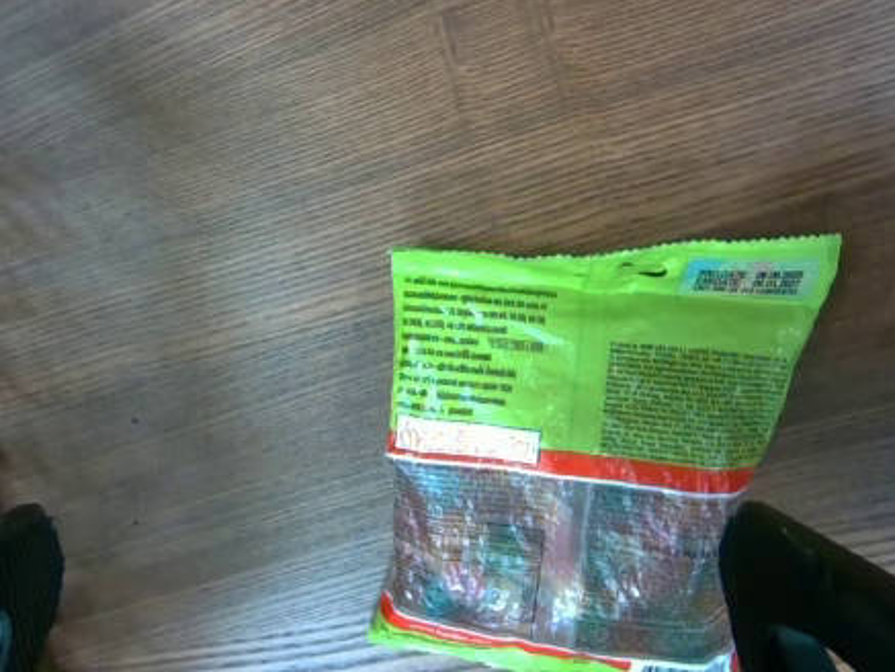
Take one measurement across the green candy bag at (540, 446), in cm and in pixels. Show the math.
Physical size ≈ 12.6 cm
Endpoints: (387, 439), (761, 458)
Size in pixels = √((761 - 387)² + (458 - 439)²) = 374 px
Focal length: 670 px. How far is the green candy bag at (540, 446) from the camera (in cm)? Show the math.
Depth = focal length · physical size / size in pixels = 670 · 12.6 / 374 = 22.6 cm
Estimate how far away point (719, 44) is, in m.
0.230
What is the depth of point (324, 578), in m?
0.275
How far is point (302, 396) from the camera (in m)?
0.266
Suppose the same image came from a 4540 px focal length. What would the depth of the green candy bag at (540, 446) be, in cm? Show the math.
Depth = focal length · physical size / size in pixels = 4540 · 12.6 / 374 = 153.0 cm
